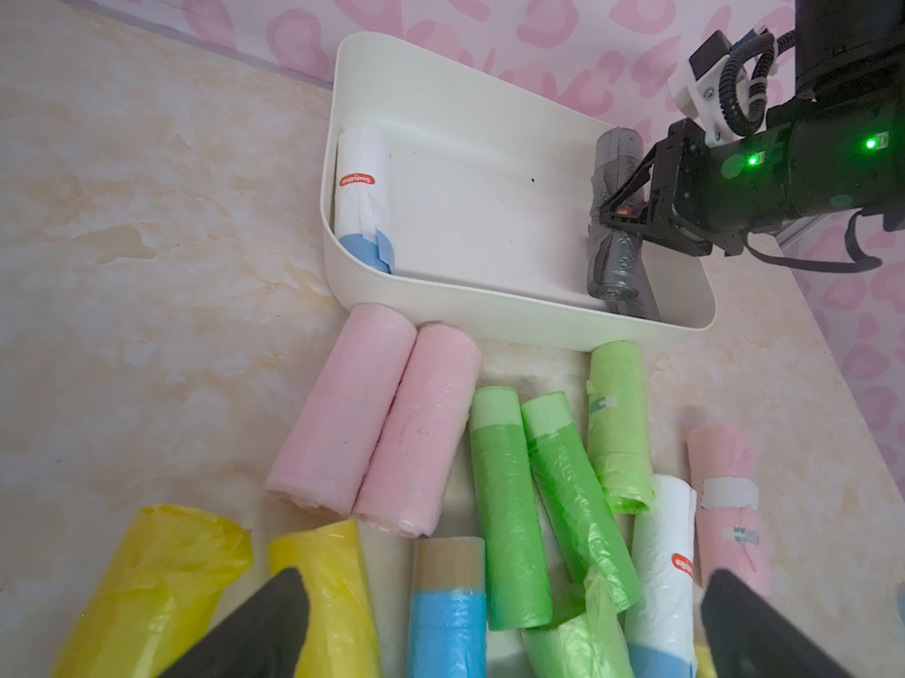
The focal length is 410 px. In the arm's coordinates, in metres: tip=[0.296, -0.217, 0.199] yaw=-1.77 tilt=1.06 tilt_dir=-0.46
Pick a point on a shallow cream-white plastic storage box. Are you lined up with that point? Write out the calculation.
Shallow cream-white plastic storage box: pixel (502, 310)
Going straight down, the gripper lands at: (374, 606)
Error right in the image ≈ 0.055 m
Error up in the image ≈ 0.182 m
Image right, in the arm's axes = (cos(yaw), sin(yaw)) = (cos(-1.77), sin(-1.77)) = (-0.198, -0.980)
Image up, in the arm's axes = (-sin(yaw), cos(yaw)) = (0.980, -0.198)
Move = error right × image right + error up × image up = 0.055 × (-0.198, -0.980) + 0.182 × (0.980, -0.198) = (0.167, -0.090) m
Goal = tip + move = (0.296, -0.217) + (0.167, -0.090) = (0.463, -0.307) m
Distance to move = √(0.167² + (-0.090)²) = 0.190 m
Lined up (within 0.02 m)? 0.190 ≥ 0.02, so no
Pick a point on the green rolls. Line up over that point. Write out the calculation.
Green rolls: pixel (578, 501)
Going straight down, the gripper lands at: (374, 606)
Error right in the image ≈ 0.123 m
Error up in the image ≈ 0.061 m
Image right, in the arm's axes = (cos(yaw), sin(yaw)) = (cos(-1.77), sin(-1.77)) = (-0.198, -0.980)
Image up, in the arm's axes = (-sin(yaw), cos(yaw)) = (0.980, -0.198)
Move = error right × image right + error up × image up = 0.123 × (-0.198, -0.980) + 0.061 × (0.980, -0.198) = (0.035, -0.133) m
Goal = tip + move = (0.296, -0.217) + (0.035, -0.133) = (0.331, -0.350) m
Distance to move = √(0.035² + (-0.133)²) = 0.138 m
Already lined up (within 0.02 m)? 0.138 ≥ 0.02, so no
